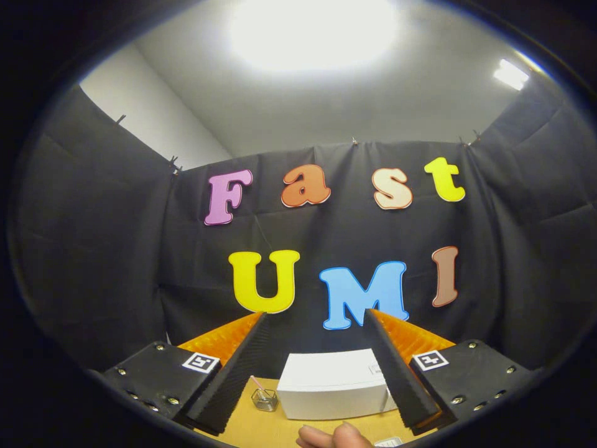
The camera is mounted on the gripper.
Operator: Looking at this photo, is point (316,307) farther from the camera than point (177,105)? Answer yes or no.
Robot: No.
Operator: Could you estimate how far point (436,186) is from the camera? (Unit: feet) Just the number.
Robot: 3
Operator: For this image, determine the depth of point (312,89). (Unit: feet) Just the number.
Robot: 6
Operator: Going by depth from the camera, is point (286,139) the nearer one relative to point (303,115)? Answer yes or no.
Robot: No.
